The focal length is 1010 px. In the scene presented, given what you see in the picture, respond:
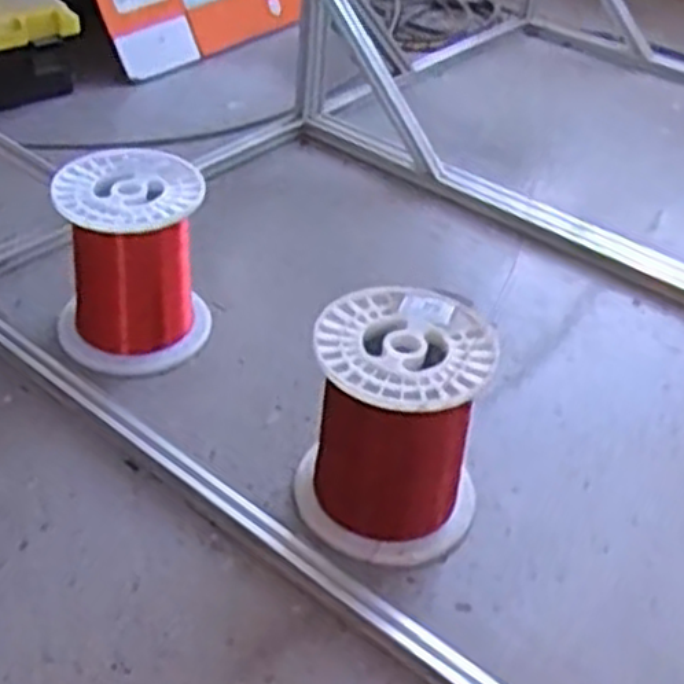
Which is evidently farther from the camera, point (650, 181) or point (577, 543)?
point (650, 181)

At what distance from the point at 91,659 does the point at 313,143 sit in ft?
3.56

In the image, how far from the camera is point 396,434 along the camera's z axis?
1099mm

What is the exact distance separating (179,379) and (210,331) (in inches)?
3.90

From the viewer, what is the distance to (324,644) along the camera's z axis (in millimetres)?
1070

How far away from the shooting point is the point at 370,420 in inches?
43.09

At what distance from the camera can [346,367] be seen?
3.463 ft

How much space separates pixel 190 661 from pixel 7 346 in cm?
54.4

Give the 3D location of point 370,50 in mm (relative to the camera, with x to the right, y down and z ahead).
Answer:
(52, -533, 1822)

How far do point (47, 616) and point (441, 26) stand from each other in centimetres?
174.7

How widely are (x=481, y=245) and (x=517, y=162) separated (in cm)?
28.4

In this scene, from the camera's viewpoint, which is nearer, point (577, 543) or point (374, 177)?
point (577, 543)

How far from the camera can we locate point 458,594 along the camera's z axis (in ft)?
3.70

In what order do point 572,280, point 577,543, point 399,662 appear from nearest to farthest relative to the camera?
point 399,662 < point 577,543 < point 572,280

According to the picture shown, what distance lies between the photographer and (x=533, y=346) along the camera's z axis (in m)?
1.47

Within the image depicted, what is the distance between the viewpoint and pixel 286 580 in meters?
1.13

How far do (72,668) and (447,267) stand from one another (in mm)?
852

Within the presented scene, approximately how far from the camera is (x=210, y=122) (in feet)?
6.63

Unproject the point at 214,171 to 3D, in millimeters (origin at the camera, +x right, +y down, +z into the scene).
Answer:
(-220, -296, 1733)

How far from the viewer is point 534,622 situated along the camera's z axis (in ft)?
3.63

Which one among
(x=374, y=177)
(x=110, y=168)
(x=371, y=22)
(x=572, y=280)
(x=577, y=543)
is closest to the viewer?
(x=577, y=543)

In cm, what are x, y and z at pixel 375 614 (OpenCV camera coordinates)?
(3.5, 29.0, 111.1)

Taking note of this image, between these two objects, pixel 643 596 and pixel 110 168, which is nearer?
pixel 643 596
